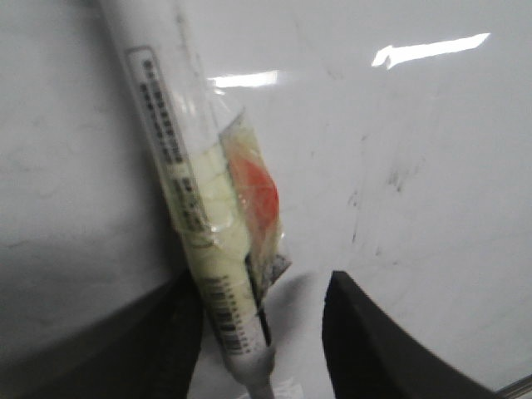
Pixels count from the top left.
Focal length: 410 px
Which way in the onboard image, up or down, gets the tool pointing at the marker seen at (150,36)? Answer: Up
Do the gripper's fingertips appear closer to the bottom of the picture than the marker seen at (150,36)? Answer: Yes
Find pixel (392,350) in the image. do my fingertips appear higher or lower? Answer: Higher
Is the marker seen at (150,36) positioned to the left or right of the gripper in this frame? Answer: Left
